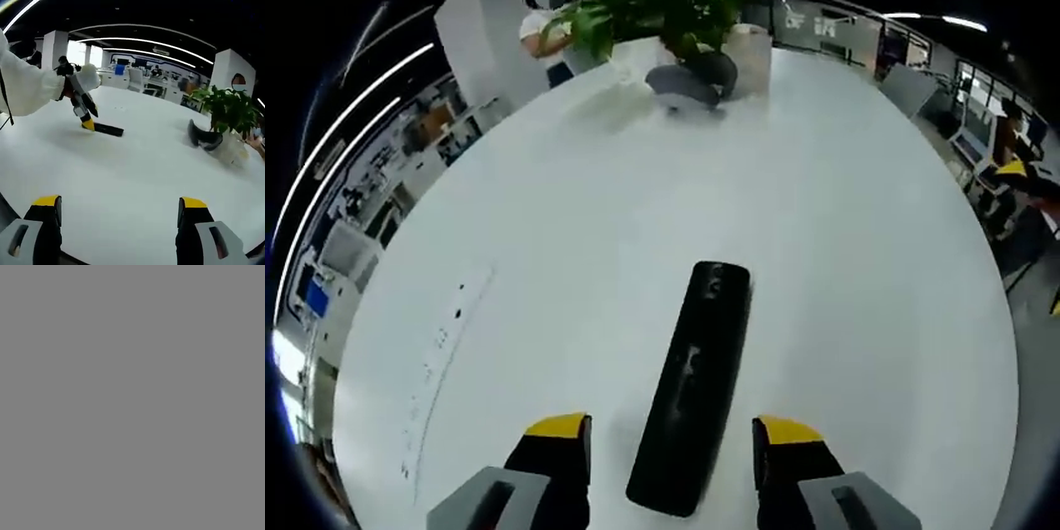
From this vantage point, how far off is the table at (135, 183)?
About 24.3 centimeters

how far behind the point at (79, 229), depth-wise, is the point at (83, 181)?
About 8.8 centimeters

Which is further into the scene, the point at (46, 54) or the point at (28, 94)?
The point at (46, 54)

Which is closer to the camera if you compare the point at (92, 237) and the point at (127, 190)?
The point at (92, 237)

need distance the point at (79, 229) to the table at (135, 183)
About 15.4 centimeters

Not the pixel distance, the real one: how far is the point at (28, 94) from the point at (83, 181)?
About 24.9 centimeters

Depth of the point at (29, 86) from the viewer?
About 18.0 centimeters

